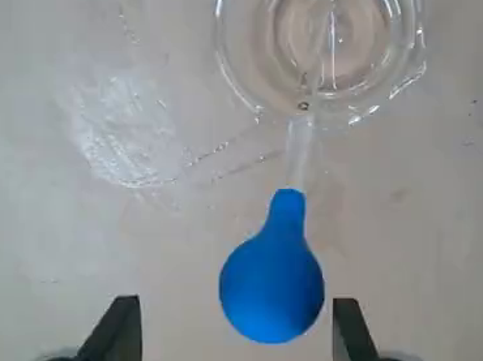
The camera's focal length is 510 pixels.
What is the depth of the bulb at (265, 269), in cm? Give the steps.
Physical span ≈ 3.1 cm
Endpoints: (219, 280), (314, 258)
Span in pixels = sqrt((314 - 219)^2 + (280 - 258)^2) = 98 px
Distance from the camera = focal length * physical span / span in pixels = 510 * 3.1 / 98 = 16.1 cm
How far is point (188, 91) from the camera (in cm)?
36.0
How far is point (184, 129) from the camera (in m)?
0.367
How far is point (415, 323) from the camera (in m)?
0.364
